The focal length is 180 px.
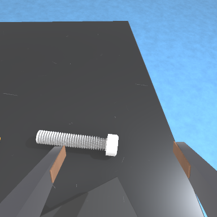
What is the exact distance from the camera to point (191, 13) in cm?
209.1

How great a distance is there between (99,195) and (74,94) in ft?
0.641

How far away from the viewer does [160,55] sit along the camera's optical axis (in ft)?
5.290

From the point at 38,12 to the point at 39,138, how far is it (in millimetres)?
2017

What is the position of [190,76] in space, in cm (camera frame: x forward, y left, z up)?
(148.0, -67.9, 26.8)

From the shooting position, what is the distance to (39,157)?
0.878 feet

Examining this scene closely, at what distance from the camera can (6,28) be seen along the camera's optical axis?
44.3 centimetres

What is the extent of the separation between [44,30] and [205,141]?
3.649 feet

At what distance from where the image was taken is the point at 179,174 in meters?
0.264

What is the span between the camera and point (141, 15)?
6.531 feet

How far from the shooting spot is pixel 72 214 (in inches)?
7.10

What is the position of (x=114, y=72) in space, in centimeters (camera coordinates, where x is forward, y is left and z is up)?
(37.9, -1.3, 7.5)

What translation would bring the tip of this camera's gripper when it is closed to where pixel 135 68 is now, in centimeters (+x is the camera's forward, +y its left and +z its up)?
(25.3, -5.1, 11.6)

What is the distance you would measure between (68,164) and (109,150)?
0.064 meters

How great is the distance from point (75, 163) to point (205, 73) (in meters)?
1.561

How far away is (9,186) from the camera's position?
0.244m

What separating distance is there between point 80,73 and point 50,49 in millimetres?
99

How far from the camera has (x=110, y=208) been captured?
18.5 cm

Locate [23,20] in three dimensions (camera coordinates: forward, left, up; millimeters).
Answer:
(1780, 814, 843)
